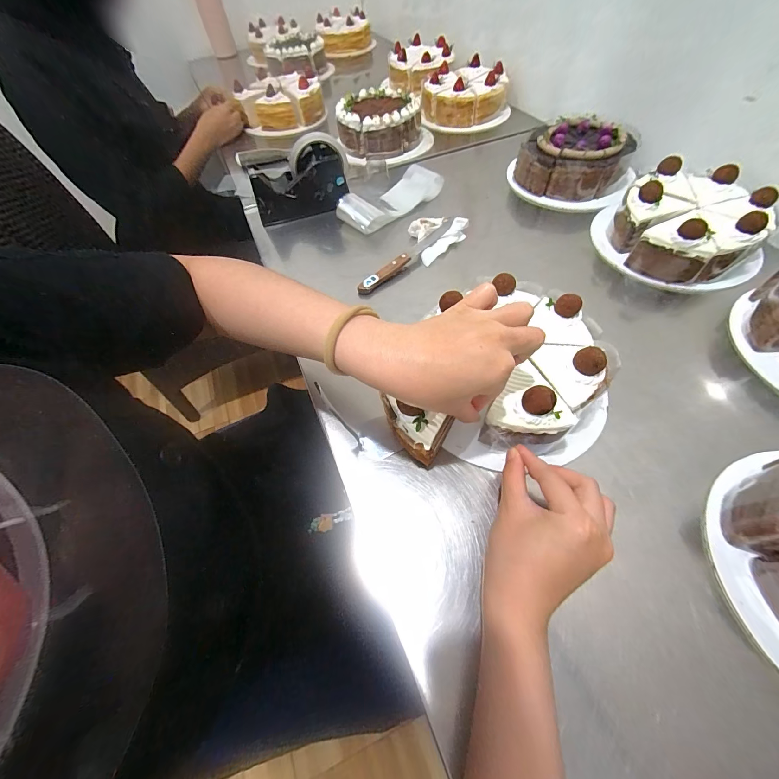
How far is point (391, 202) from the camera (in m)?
0.54
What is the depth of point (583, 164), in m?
0.52
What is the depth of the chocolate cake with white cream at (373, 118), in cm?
68.2
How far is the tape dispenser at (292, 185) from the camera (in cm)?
54.8
